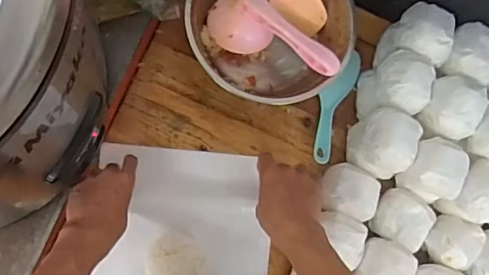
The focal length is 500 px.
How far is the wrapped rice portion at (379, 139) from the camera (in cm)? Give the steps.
Endpoints: (347, 134), (422, 134)
Real size ≈ 10.5 cm
Size in the image = 422 − 347 = 75 px
Depth = focal length × real size / size in the image = 500 × 10.5 / 75 = 70.0 cm
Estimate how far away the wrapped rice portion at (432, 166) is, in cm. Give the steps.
Endpoints: (456, 143), (424, 201)
Real size ≈ 9.2 cm
Size in the image = √((456 − 424)² + (201 − 143)²) = 66 px
Depth = focal length × real size / size in the image = 500 × 9.2 / 66 = 69.7 cm
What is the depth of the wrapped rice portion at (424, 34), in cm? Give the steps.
Endpoints: (396, 22), (451, 51)
Real size ≈ 8.5 cm
Size in the image = √((451 − 396)² + (51 − 22)²) = 62 px
Depth = focal length × real size / size in the image = 500 × 8.5 / 62 = 68.5 cm
